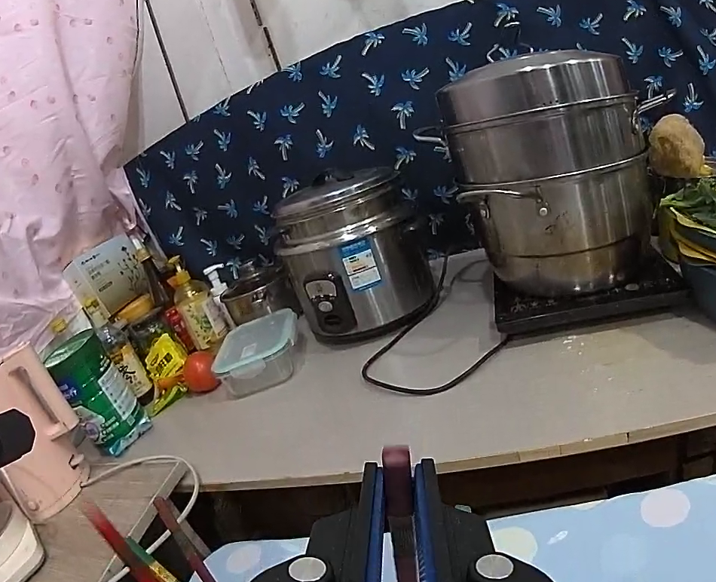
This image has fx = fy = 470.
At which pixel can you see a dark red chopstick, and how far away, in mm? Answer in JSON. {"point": [402, 535], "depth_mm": 107}
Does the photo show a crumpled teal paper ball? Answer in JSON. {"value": false}
